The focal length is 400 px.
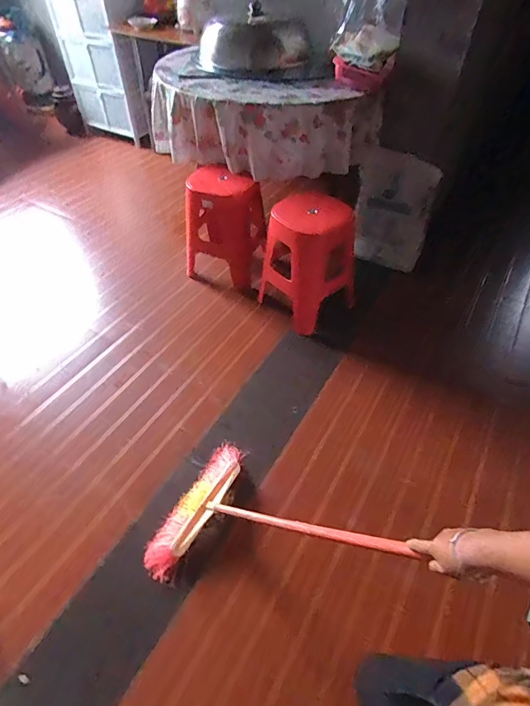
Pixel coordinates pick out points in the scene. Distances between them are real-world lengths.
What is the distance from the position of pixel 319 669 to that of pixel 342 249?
53.83 inches

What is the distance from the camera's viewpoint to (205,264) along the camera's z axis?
1917 millimetres

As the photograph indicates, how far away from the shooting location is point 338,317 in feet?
6.045

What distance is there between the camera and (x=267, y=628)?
113.2 centimetres

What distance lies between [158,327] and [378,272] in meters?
1.091

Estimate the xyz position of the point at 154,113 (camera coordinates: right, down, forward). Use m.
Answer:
(-0.538, -1.171, 1.932)

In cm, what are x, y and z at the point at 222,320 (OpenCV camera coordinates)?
(-19.4, -15.2, 182.5)

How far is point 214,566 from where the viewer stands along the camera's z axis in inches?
46.12

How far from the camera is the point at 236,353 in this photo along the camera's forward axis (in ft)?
5.716

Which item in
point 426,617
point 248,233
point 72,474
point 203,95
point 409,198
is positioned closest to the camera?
point 426,617

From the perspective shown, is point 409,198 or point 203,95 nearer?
point 203,95

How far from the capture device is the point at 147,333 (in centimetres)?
184.1

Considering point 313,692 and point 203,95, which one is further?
point 203,95

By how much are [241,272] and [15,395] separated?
1.057 m

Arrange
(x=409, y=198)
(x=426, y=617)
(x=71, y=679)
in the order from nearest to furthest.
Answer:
(x=71, y=679), (x=426, y=617), (x=409, y=198)

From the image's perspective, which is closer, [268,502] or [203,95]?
[268,502]

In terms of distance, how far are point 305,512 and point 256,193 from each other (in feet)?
4.625

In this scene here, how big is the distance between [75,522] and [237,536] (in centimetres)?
50.9

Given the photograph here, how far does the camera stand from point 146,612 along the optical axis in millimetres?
1201

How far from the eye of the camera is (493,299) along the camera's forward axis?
6.763 feet

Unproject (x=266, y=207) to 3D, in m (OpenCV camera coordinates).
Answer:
(0.006, -0.730, 1.992)

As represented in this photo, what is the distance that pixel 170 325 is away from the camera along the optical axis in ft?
6.094

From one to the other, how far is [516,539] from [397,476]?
946 mm
